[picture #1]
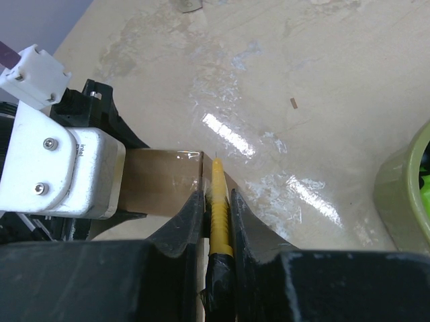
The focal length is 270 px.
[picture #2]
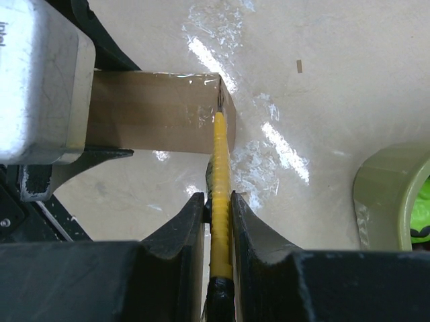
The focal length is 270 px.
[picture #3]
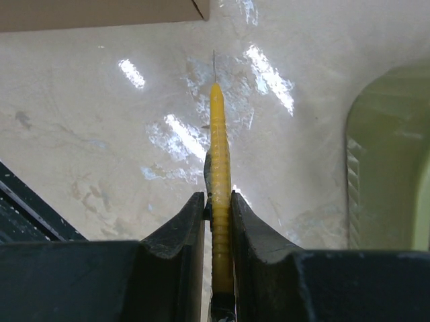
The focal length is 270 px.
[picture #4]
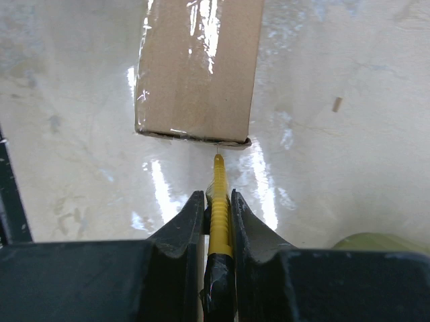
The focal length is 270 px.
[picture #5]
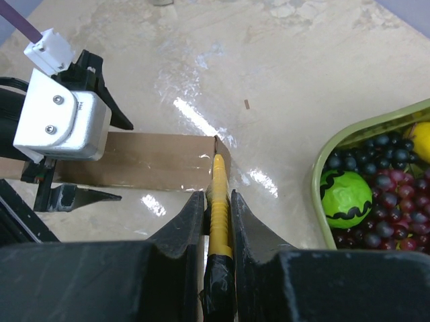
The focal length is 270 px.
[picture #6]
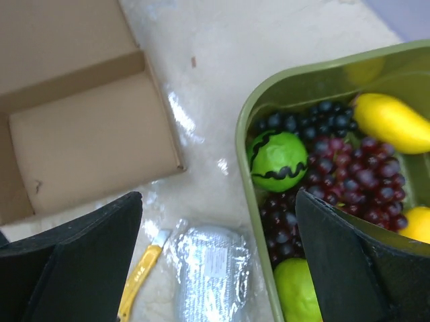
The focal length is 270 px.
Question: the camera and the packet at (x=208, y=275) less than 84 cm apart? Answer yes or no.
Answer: yes

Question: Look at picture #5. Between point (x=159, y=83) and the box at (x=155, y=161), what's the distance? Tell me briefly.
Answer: Around 25.7 cm.

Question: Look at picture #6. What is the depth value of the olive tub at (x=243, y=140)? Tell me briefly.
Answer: 25.7 cm or so.

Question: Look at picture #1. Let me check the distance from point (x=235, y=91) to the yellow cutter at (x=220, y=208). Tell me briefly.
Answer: The distance is about 34.8 cm.

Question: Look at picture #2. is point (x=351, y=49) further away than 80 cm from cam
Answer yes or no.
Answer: no

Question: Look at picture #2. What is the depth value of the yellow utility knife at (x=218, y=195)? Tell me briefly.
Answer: It's roughly 12.7 cm from the lens.

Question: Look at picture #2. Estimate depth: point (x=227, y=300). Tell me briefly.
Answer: I'd estimate 9.7 cm.

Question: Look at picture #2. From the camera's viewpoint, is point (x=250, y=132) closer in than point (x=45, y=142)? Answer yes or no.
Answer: no

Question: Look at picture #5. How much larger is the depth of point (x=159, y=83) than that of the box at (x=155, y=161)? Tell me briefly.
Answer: By about 20.6 cm.

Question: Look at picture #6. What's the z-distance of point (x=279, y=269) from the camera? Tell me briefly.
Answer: That's 31.6 cm.

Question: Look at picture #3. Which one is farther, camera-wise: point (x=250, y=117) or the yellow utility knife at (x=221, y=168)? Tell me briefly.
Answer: Point (x=250, y=117) is deeper.

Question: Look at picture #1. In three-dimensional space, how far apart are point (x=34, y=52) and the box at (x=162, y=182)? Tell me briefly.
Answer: They're about 15.2 cm apart.

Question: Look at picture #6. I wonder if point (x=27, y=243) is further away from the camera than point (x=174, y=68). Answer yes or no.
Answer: no

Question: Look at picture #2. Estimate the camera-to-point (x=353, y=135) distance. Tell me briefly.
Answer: Depth: 36.3 cm.

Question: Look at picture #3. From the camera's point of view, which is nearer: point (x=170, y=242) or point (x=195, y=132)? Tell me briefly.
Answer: Closer: point (x=170, y=242)

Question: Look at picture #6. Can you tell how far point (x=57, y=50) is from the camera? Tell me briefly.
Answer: Somewhere near 44.1 cm.

